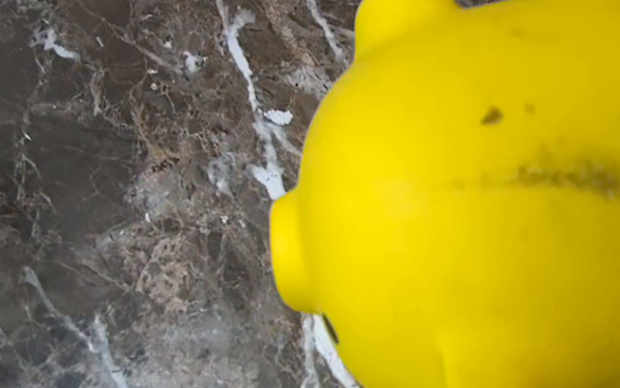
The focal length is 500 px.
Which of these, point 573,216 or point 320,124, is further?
point 320,124

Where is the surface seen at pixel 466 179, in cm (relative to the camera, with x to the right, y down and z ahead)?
(2.6, -0.2, 7.9)

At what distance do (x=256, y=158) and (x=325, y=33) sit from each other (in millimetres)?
71

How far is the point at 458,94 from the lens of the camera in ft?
0.278

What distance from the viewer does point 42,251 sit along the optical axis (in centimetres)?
23.0

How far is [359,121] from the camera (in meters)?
0.093

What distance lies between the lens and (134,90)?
0.262 m

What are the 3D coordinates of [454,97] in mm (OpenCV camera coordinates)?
(25, -15, 85)

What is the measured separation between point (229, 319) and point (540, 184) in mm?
144

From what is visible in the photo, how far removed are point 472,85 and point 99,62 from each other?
9.04 inches

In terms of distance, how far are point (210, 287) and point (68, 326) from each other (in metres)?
0.054

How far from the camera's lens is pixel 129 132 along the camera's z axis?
9.87 inches

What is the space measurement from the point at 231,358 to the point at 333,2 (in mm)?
167

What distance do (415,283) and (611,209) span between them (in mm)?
35

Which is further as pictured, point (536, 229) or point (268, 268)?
point (268, 268)

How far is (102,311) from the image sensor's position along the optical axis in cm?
21.0

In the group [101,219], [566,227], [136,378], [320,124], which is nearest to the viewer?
[566,227]

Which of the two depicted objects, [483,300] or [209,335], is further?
[209,335]

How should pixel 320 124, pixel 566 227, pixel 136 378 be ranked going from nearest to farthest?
1. pixel 566 227
2. pixel 320 124
3. pixel 136 378

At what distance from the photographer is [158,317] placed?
20.3 centimetres

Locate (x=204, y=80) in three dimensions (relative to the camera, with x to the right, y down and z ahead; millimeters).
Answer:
(-45, -47, 256)

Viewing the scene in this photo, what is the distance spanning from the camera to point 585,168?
0.252 feet

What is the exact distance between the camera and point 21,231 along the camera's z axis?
237mm
